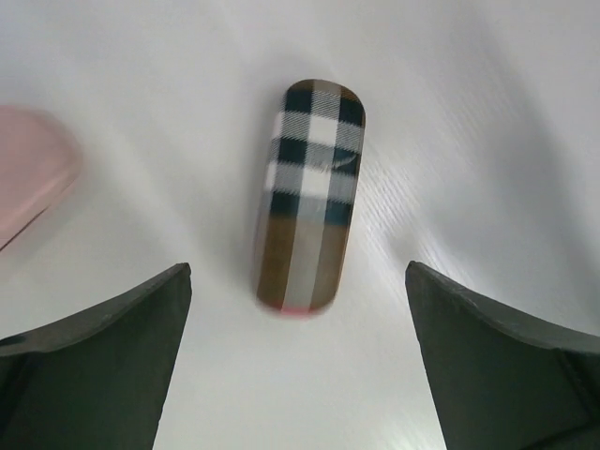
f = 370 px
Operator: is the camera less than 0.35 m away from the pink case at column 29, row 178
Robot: yes
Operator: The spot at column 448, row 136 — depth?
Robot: I'd estimate 29.7 cm.
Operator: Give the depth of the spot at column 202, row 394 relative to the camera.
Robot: Roughly 28.3 cm.
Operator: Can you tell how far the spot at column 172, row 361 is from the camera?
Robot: Estimated at 13.0 cm.
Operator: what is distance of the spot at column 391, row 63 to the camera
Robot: Close to 28.9 cm.
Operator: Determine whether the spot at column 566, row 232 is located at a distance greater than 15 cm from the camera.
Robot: yes
